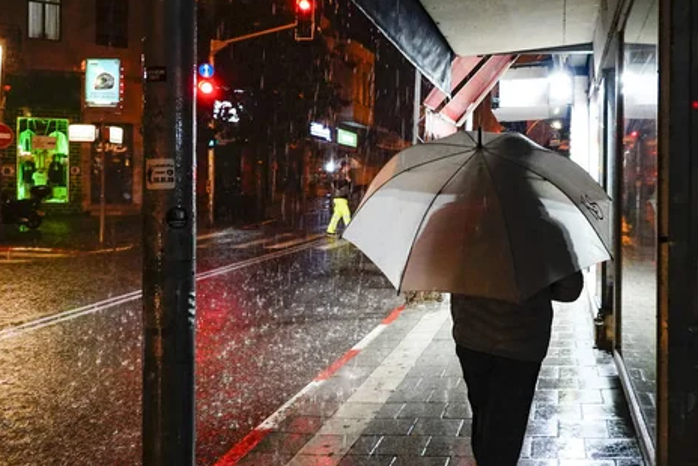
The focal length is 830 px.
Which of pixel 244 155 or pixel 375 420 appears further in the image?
pixel 244 155

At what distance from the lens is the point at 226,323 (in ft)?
36.8

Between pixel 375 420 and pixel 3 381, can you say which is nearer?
pixel 375 420

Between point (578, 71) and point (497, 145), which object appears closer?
point (497, 145)

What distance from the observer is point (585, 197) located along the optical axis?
3678 millimetres

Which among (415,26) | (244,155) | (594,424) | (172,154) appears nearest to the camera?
(172,154)

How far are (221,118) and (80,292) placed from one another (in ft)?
74.4

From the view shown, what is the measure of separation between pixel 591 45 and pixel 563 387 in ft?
20.3

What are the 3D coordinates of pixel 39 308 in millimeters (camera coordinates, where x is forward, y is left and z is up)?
(12212, 4507, -1111)

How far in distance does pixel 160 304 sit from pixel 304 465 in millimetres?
2393

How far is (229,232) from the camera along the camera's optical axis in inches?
1142

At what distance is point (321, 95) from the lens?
38.2 metres

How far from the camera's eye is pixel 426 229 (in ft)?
12.1

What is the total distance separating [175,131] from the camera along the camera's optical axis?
3532 millimetres

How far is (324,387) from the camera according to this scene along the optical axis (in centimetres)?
776

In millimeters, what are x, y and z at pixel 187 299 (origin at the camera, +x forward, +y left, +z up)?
(3595, 697, -290)

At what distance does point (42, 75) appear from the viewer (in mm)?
34989

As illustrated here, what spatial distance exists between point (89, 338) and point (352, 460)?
18.0 ft

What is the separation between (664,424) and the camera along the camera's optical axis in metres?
3.51

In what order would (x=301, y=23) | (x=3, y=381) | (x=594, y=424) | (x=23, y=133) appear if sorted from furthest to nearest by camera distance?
(x=23, y=133) → (x=301, y=23) → (x=3, y=381) → (x=594, y=424)

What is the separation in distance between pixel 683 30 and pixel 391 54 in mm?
57091

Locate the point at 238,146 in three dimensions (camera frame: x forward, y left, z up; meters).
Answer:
(43.57, 5.75, 4.50)

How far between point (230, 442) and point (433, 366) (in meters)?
2.90
